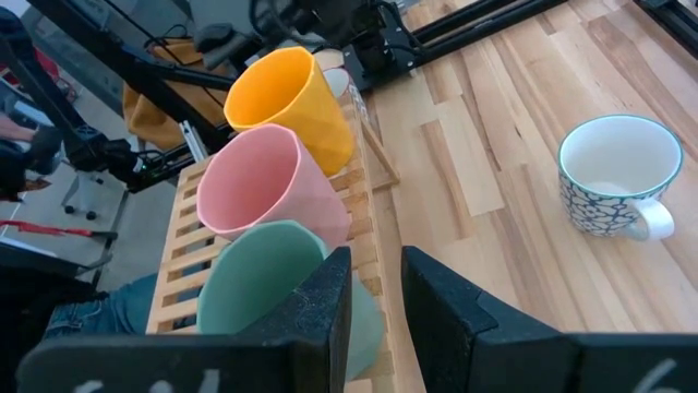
Question: If a reach ended at the blue-patterned mug at x=622, y=153 instead of the pink mug at x=265, y=185, which way must the arm go to fix it, right or left?
Answer: left

Question: If a pointer moved straight across the picture from left to right, would it pass the blue-patterned mug at x=622, y=153 before the pink mug at x=265, y=185?
Answer: no

